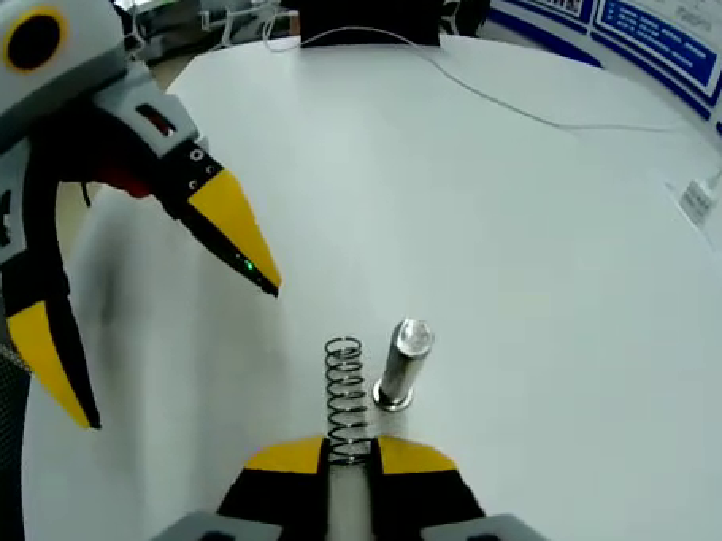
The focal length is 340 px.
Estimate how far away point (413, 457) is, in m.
0.091
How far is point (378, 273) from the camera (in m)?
0.173
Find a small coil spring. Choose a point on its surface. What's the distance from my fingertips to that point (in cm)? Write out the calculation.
Where the fingertips would meet: at (361, 433), depth: about 12.5 cm
Small coil spring: at (343, 379), depth: about 14.1 cm
Forward = object depth - fingertip depth = 14.1 - 12.5 = 1.6 cm
Right of the fingertips: about -0.8 cm
Down from the fingertips: about -1.9 cm
Distance = sqrt(forward^2 + right^2 + down^2) = sqrt(1.6^2 + (-0.8)^2 + (-1.9)^2) = 2.6 cm
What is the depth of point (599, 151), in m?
0.263
